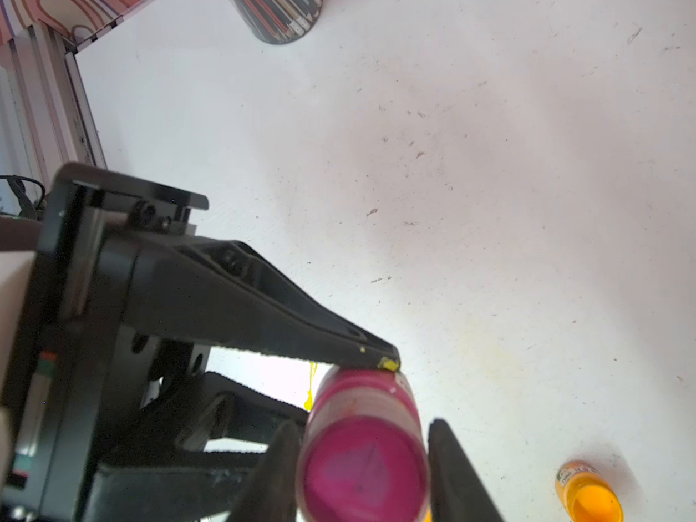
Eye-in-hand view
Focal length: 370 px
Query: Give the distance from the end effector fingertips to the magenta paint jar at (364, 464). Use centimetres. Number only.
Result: 1.4
